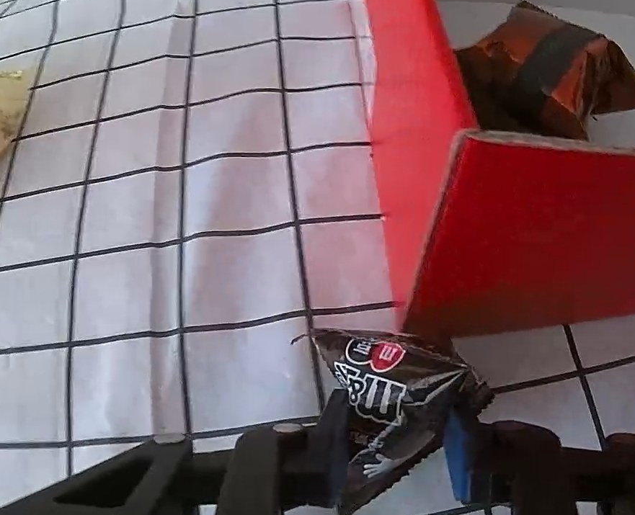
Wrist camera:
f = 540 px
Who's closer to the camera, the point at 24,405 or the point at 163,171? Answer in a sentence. Of the point at 24,405 and the point at 163,171, nearest the camera position is the point at 24,405.
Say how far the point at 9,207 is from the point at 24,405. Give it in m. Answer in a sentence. As the crow flies, the point at 9,207 to the point at 24,405 is 0.096 meters.
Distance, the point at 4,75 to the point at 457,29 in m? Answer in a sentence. As the crow flies, the point at 4,75 to the point at 457,29 is 0.237 meters.
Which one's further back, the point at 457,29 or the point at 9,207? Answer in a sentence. Of the point at 457,29 and the point at 9,207, the more distant from the viewpoint is the point at 457,29.
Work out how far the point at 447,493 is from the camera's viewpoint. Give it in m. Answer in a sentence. The estimated depth of the point at 447,493 from the camera is 0.161 meters.
